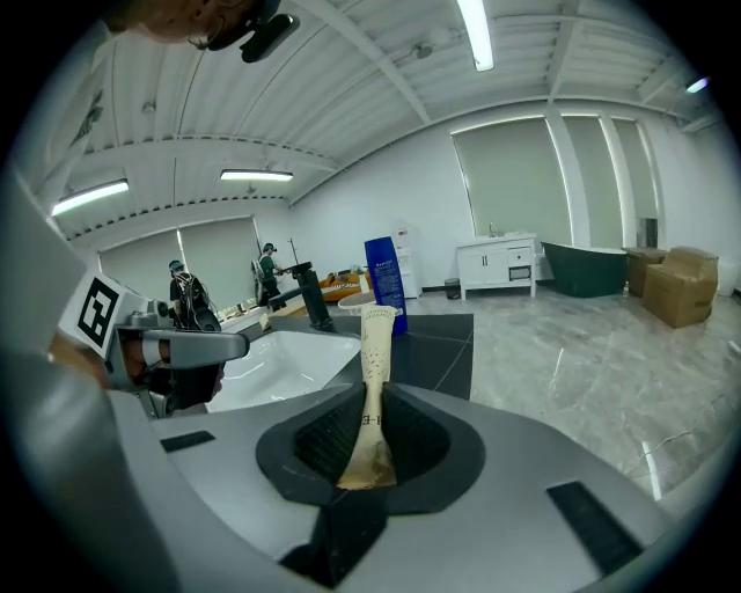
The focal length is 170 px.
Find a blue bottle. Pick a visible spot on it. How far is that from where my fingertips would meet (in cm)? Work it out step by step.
Where the fingertips would meet: at (363, 378), depth: about 10.7 cm
Blue bottle: at (381, 285), depth: about 30.5 cm
Ahead = object depth - fingertip depth = 30.5 - 10.7 = 19.8 cm
Right of the fingertips: about 2.0 cm
Down from the fingertips: about -7.2 cm
Distance = sqrt(ahead^2 + right^2 + down^2) = sqrt(19.8^2 + 2.0^2 + (-7.2)^2) = 21.2 cm
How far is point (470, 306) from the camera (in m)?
2.093
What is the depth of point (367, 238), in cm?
333.0
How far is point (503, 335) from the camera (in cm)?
136.6
